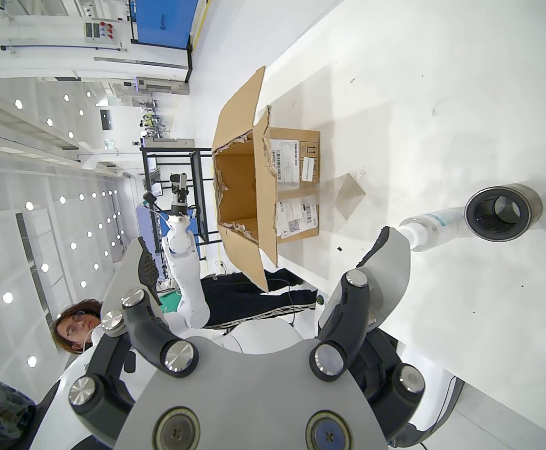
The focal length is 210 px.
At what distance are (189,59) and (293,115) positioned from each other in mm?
4939

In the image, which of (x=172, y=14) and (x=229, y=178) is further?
(x=172, y=14)

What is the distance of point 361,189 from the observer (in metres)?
0.374

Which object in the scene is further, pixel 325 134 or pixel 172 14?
pixel 172 14

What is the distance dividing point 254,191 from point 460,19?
0.595 metres

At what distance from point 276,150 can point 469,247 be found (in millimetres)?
328

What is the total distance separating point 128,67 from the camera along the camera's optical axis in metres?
3.650

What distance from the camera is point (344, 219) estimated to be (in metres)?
0.421

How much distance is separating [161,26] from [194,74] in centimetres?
100.1

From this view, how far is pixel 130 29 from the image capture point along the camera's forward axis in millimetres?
3380

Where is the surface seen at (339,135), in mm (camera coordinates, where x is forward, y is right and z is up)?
(402, 150, 169)

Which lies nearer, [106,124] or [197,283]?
[197,283]

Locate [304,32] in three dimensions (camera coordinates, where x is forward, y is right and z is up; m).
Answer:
(1.307, 0.278, 1.272)

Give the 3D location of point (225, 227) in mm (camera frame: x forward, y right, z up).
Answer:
(623, -119, -25)

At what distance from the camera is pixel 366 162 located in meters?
0.356

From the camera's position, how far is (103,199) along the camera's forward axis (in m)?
5.538

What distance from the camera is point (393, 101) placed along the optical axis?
0.979 ft

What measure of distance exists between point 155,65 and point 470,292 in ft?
17.359

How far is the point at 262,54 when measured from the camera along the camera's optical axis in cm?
180.1

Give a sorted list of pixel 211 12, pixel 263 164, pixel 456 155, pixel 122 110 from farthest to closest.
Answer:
pixel 122 110
pixel 211 12
pixel 263 164
pixel 456 155

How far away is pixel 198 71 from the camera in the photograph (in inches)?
150.46

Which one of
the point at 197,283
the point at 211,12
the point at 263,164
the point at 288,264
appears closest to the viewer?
the point at 263,164

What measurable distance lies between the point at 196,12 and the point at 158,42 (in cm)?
96.4
